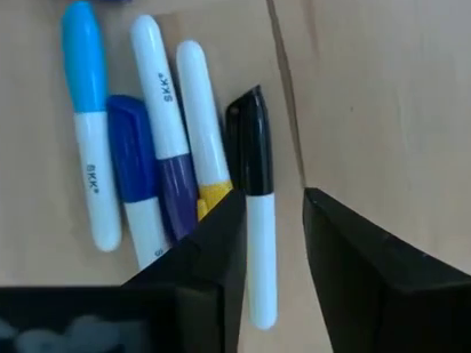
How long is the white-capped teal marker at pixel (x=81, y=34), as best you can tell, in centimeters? 8.8
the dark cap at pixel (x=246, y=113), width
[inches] 0.6
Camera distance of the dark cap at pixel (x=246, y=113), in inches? 5.1
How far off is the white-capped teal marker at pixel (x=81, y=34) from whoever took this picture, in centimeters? 12.7
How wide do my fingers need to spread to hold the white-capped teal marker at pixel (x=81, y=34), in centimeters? 1.1
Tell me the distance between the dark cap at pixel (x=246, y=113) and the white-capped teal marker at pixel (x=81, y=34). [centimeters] 6.2
